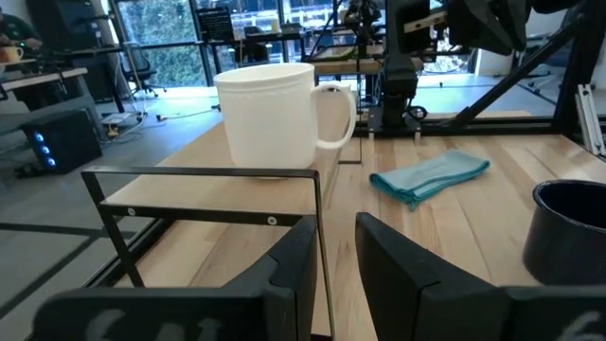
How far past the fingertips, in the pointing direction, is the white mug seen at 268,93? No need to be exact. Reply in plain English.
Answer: The forward offset of the white mug seen at 268,93 from the gripper's fingertips along the tool axis is 0.15 m.
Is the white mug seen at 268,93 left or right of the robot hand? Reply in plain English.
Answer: The white mug seen at 268,93 is positioned to the gripper's left.
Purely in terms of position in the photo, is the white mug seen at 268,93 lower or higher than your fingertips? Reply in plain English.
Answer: In the photo, the white mug seen at 268,93 appears higher than the fingertips.
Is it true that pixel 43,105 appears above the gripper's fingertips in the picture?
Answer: Yes.
